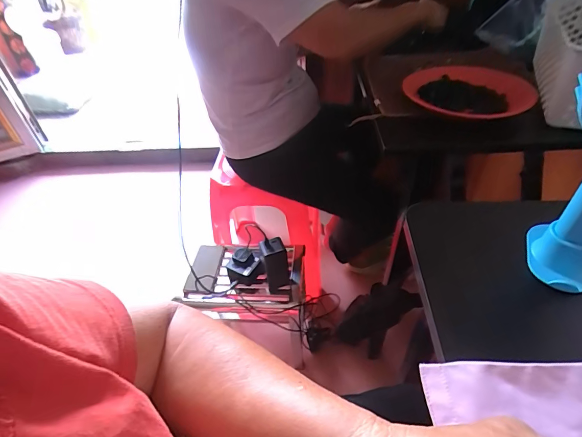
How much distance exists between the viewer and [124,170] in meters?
1.807

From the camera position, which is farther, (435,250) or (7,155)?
(7,155)

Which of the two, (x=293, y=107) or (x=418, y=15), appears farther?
(x=293, y=107)

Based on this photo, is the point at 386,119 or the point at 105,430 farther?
the point at 386,119

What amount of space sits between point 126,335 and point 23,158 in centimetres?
204.7

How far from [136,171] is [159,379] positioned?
1734 millimetres

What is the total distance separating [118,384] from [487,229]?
41.8 cm

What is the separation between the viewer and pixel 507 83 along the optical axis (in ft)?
1.974

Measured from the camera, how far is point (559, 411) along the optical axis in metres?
0.248

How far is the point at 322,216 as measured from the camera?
1449mm

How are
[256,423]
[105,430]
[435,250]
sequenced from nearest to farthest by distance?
[105,430] → [256,423] → [435,250]

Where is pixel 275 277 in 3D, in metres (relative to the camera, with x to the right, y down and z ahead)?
(-0.041, 0.157, 0.935)

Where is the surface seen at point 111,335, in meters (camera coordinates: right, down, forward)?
(-0.119, 0.078, 0.235)

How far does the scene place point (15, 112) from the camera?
1627 mm

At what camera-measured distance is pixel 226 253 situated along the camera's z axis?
0.990m

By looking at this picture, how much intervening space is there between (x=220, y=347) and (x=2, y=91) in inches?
75.18

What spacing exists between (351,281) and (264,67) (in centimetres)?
86.4

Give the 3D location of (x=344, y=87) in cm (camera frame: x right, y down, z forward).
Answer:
(16.4, -40.0, 107.8)

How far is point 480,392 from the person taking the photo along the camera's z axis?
256 millimetres

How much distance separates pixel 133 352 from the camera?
0.808 feet

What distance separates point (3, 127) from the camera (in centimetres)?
162.9

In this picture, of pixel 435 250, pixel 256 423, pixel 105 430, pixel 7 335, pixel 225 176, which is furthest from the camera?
pixel 225 176

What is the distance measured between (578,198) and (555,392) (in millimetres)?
161
